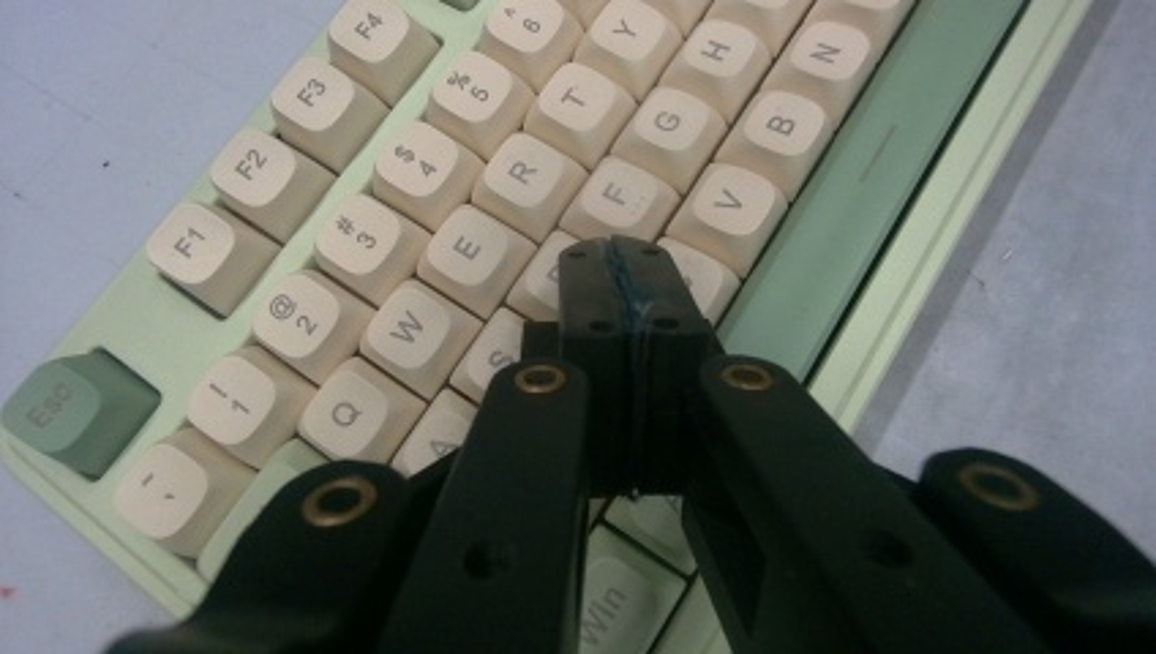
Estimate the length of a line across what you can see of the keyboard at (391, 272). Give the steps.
True span: about 20.0 cm
Opposite edges: (35, 372), (1035, 93)
Apparent span = sqrt((1035 - 35)^2 + (372 - 93)^2) = 1038 px
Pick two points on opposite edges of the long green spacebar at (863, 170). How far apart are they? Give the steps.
True span: about 1.7 cm
Opposite edges: (829, 149), (908, 197)
Apparent span = sqrt((908 - 829)^2 + (197 - 149)^2) = 92 px
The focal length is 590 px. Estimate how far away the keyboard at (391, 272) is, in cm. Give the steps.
Depth = focal length * true span / apparent span = 590 * 20.0 / 1038 = 11.4 cm
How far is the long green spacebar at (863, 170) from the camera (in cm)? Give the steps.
Depth = focal length * true span / apparent span = 590 * 1.7 / 92 = 10.9 cm
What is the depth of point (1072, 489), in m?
0.114
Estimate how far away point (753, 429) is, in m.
0.068
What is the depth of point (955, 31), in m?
0.115
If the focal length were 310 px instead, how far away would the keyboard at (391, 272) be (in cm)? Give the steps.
Depth = focal length * true span / apparent span = 310 * 20.0 / 1038 = 6.0 cm
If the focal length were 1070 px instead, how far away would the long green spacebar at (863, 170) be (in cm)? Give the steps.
Depth = focal length * true span / apparent span = 1070 * 1.7 / 92 = 19.8 cm
